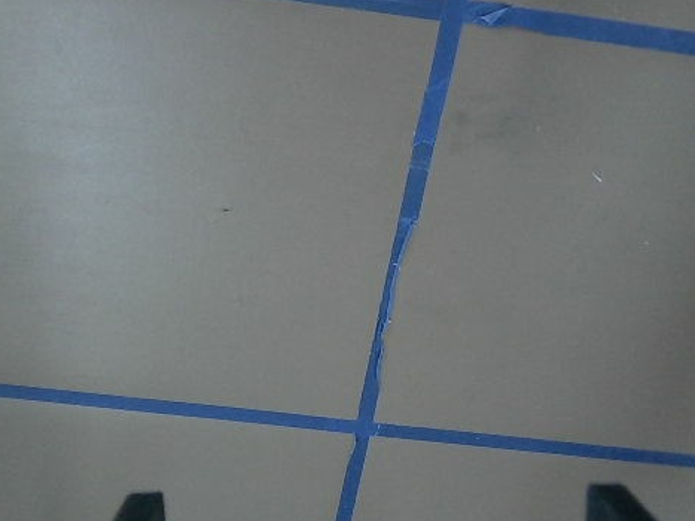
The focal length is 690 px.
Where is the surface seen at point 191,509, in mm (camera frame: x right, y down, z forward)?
(-99, 157, 433)

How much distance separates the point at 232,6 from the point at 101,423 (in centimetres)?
24.8

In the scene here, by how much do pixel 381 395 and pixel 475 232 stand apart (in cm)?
11.1

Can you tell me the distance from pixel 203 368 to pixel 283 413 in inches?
2.14

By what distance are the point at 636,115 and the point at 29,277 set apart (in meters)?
0.313

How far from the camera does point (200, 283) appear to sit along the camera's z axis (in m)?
0.361

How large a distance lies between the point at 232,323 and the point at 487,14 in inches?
7.88

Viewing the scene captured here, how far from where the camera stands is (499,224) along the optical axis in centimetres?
35.2

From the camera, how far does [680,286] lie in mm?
372

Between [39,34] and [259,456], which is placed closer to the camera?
[39,34]

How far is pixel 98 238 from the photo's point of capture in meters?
0.346

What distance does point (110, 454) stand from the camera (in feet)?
1.347

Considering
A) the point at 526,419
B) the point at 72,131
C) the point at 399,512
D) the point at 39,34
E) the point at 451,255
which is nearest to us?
the point at 39,34

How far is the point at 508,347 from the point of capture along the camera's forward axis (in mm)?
386

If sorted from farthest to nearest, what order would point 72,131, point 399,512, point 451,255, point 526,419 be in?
point 399,512 → point 526,419 → point 451,255 → point 72,131

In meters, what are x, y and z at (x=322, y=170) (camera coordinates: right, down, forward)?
(-0.012, -0.044, 0.335)

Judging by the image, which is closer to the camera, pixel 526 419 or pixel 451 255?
pixel 451 255

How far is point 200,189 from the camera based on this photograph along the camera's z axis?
337mm

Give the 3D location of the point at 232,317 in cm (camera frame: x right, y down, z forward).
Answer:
(-6.2, 3.1, 37.1)

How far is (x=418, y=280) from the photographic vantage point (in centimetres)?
36.5

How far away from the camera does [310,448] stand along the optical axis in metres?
0.414

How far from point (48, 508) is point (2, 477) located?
3.5 cm
